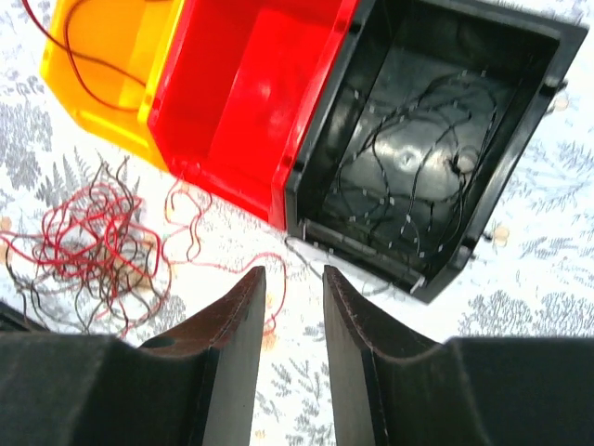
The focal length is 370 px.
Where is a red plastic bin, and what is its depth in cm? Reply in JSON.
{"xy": [248, 65], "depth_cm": 32.3}
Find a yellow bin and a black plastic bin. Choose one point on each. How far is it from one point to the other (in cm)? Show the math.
Yellow bin: pixel (128, 34), depth ~ 35.0 cm
Black plastic bin: pixel (442, 87), depth ~ 27.3 cm
Gap across the image ~ 28.5 cm
Depth gap = 35.0 - 27.3 = 7.7 cm
Distance = sqrt(gap across the image**2 + depth gap**2) = sqrt(28.5**2 + 7.7**2) = 29.5 cm
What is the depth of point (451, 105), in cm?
27.2
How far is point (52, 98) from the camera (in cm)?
40.8
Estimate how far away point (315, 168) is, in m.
0.250
